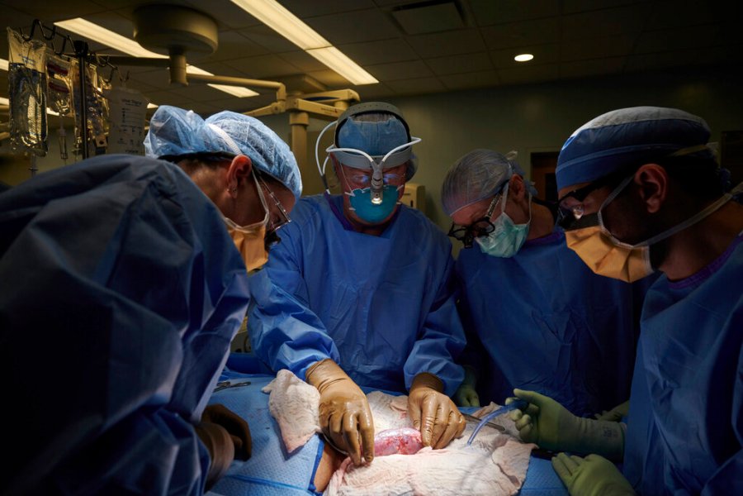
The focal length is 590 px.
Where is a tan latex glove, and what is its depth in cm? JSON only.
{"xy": [343, 411], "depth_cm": 102.6}
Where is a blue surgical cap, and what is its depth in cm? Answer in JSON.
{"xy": [224, 140], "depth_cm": 98.5}
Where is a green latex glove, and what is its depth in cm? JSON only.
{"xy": [565, 428], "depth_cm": 107.1}
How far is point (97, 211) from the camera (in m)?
0.590
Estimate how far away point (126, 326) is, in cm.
57.2
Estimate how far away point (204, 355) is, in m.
0.709
